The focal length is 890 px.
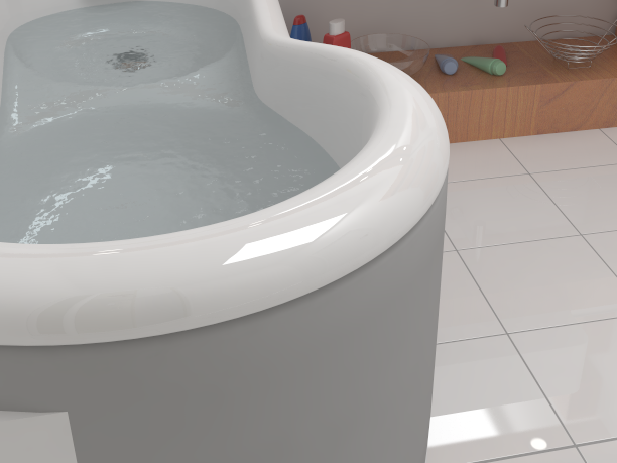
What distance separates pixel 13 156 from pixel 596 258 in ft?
4.41

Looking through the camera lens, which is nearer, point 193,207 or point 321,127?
point 193,207

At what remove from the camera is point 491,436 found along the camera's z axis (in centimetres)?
166

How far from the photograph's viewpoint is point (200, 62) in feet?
6.88

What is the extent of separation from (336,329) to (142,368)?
0.24 metres

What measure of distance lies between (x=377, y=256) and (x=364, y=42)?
1.73 metres

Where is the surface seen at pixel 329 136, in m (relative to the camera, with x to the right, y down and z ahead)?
(0.04, -0.18, 1.67)

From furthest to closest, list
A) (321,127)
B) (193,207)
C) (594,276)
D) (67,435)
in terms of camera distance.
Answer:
(594,276)
(321,127)
(193,207)
(67,435)

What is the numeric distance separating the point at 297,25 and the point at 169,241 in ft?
5.62

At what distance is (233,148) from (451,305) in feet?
2.09

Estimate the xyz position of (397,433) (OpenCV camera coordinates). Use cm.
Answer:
(13, 30, 135)

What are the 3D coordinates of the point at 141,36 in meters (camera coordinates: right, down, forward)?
(-0.42, -0.49, 2.24)

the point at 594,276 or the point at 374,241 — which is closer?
the point at 374,241

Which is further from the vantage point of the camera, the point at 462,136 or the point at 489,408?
the point at 462,136

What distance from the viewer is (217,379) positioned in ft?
3.46

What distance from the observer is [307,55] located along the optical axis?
1.70 m

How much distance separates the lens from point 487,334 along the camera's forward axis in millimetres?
1908

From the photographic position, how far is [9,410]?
104 centimetres

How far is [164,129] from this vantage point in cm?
178

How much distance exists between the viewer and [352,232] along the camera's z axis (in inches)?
42.7

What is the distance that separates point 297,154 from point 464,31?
1414 millimetres

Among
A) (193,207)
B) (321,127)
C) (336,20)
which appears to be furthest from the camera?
(336,20)

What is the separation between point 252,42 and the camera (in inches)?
78.5
